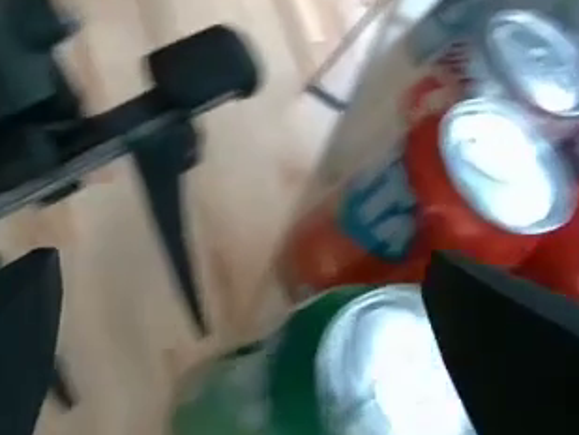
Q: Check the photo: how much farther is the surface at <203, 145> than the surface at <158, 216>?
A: Just about 271 mm.
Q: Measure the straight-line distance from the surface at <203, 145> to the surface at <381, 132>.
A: Just about 223 mm.
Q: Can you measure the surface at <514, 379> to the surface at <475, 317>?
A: Approximately 11 mm.
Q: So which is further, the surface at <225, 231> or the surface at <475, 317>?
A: The surface at <225, 231>, I'd say.
